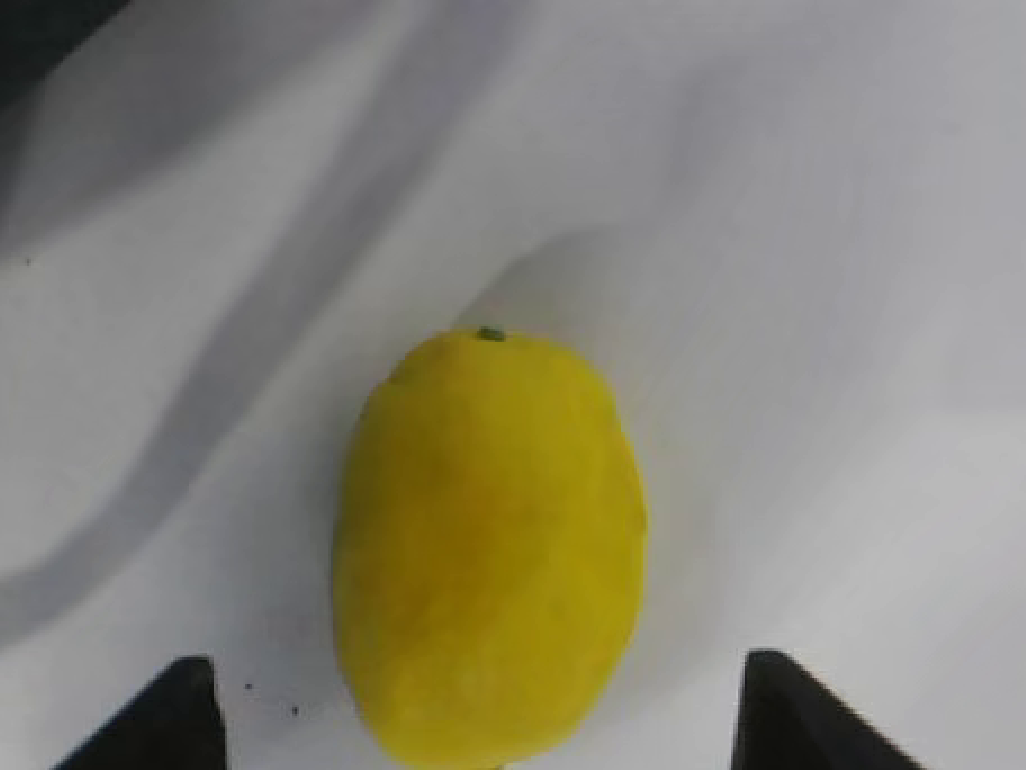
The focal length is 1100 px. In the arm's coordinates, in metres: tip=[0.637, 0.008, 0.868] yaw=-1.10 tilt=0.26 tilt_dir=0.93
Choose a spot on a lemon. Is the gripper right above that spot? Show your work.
Lemon: pixel (489, 552)
Spot straight below the gripper: (499, 616)
Error right in the picture ~ -0.002 m
Error up in the picture ~ 0.009 m
Picture right, in the arm's axes = (cos(yaw), sin(yaw)) = (cos(-1.10), sin(-1.10)) = (0.454, -0.891)
Picture up, in the arm's axes = (-sin(yaw), cos(yaw)) = (0.891, 0.454)
Move = error right * picture right + error up * picture up = -0.002 * (0.454, -0.891) + 0.009 * (0.891, 0.454) = (0.007, 0.006) m
Goal = tip + move = (0.637, 0.008) + (0.007, 0.006) = (0.644, 0.014) m
Distance to move = sqrt(0.007**2 + 0.006**2) = 0.009 m
Lined up (within 0.02 m)? 0.009 < 0.02, so yes
